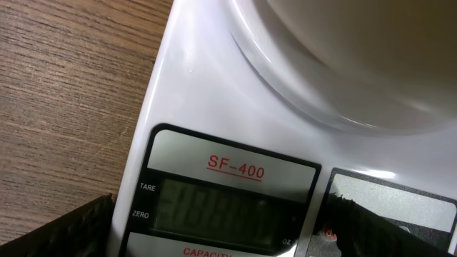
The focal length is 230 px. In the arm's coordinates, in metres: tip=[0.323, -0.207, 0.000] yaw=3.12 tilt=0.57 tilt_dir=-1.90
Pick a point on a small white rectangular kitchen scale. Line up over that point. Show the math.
Small white rectangular kitchen scale: pixel (237, 164)
Where the gripper would land: (226, 210)
Error right in the image ≈ 0.002 m
Error up in the image ≈ 0.020 m
Image right, in the arm's axes = (cos(yaw), sin(yaw)) = (cos(3.12), sin(3.12)) = (-1.000, 0.022)
Image up, in the arm's axes = (-sin(yaw), cos(yaw)) = (-0.022, -1.000)
Move = error right × image right + error up × image up = 0.002 × (-1.000, 0.022) + 0.020 × (-0.022, -1.000) = (-0.002, -0.020) m
Goal = tip + move = (0.323, -0.207) + (-0.002, -0.020) = (0.321, -0.227) m
Length of the move = √((-0.002)² + (-0.020)²) = 0.02010 m
Lined up before moving (within 0.02 m)? 0.02010 ≥ 0.02, so no
